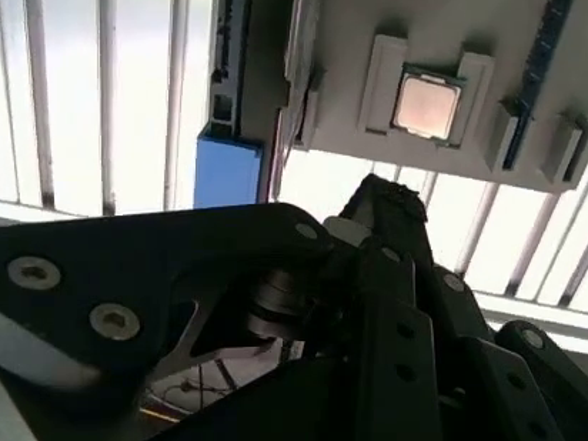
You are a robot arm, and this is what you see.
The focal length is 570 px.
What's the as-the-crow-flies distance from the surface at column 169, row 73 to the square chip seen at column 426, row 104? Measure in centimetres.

14.8 cm

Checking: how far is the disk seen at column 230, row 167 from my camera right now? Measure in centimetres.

Around 18.5 cm.

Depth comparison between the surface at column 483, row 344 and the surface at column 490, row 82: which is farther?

The surface at column 490, row 82 lies farther out.

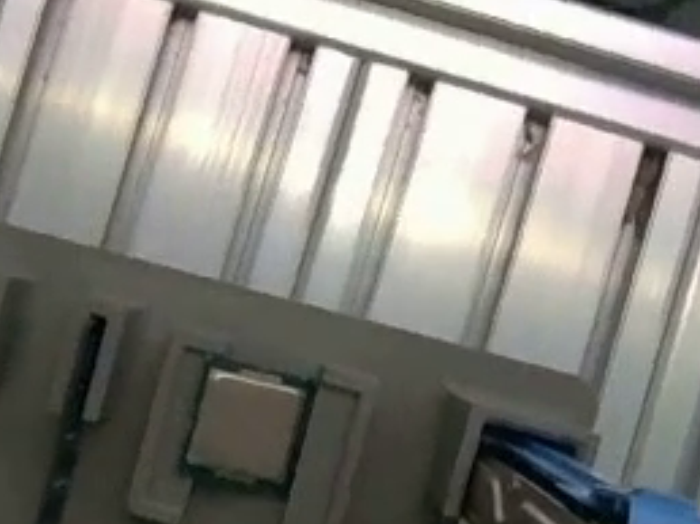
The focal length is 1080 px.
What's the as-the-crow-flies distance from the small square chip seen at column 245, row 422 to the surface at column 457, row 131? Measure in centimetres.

11.6 cm

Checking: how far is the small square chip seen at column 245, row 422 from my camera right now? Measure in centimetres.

Around 32.7 cm.

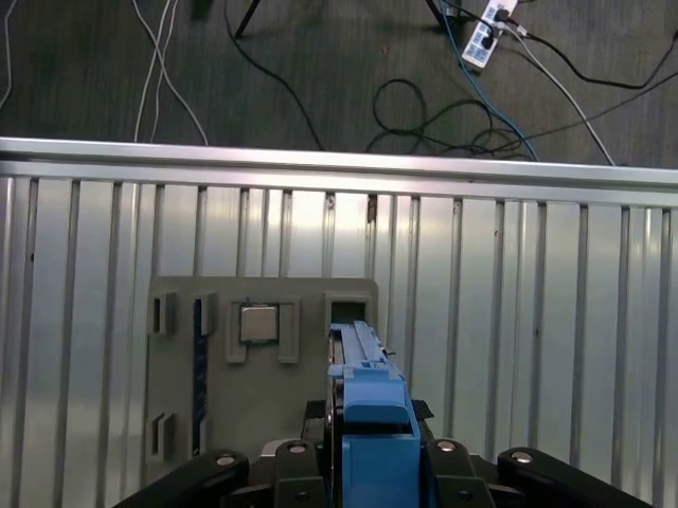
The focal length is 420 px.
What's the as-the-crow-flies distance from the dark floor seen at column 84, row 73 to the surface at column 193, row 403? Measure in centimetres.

129.2 cm

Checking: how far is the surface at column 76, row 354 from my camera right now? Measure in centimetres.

Around 38.9 cm.

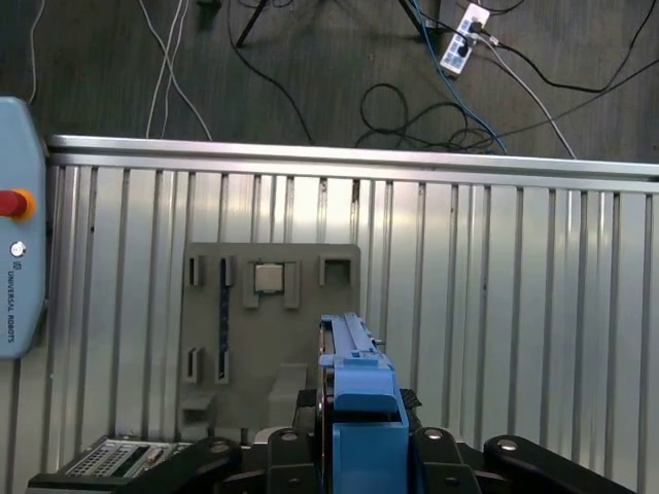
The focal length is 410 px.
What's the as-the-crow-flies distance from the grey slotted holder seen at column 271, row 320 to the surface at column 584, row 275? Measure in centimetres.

38.3 cm

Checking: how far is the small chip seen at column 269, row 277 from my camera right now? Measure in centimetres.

Around 47.5 cm.

